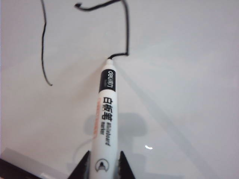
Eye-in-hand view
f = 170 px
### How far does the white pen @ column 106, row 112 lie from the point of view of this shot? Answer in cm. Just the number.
11.5

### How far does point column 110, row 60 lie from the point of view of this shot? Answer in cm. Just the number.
17.1

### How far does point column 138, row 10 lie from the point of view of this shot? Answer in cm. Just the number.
14.1

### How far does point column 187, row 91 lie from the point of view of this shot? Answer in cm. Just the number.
16.3

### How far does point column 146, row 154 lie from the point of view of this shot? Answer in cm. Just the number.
23.3

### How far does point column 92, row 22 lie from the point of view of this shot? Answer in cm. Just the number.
16.2

